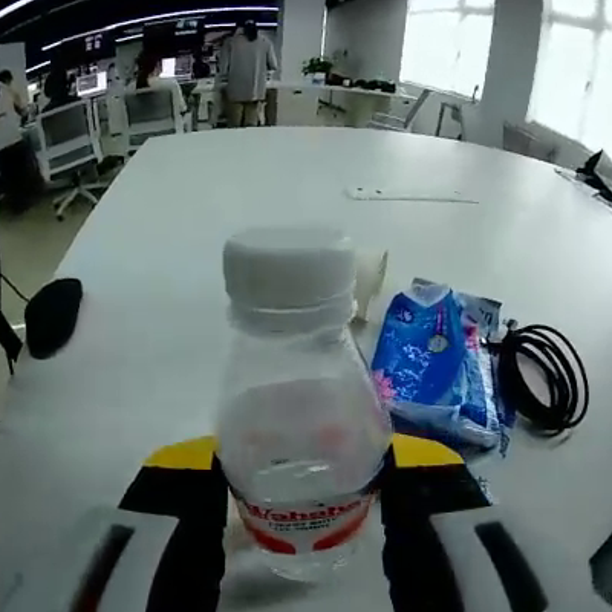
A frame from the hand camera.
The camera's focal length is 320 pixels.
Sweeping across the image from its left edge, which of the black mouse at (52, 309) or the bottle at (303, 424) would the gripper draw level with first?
the black mouse
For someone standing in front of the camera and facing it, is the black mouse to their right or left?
right
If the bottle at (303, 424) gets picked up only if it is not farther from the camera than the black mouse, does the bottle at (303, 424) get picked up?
yes
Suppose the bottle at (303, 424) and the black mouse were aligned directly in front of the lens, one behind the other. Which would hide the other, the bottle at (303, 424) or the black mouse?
the bottle
